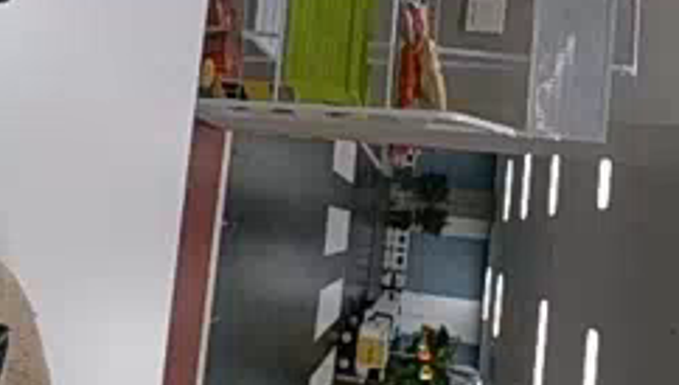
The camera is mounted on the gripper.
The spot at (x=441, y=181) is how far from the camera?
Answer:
approximately 549.6 inches
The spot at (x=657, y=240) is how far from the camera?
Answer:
approximately 194.8 inches
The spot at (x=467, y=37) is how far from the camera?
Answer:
approximately 84.2 inches
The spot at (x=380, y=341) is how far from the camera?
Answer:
approximately 353.8 inches
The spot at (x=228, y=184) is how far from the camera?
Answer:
approximately 128.1 inches
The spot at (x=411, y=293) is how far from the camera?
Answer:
approximately 491.5 inches
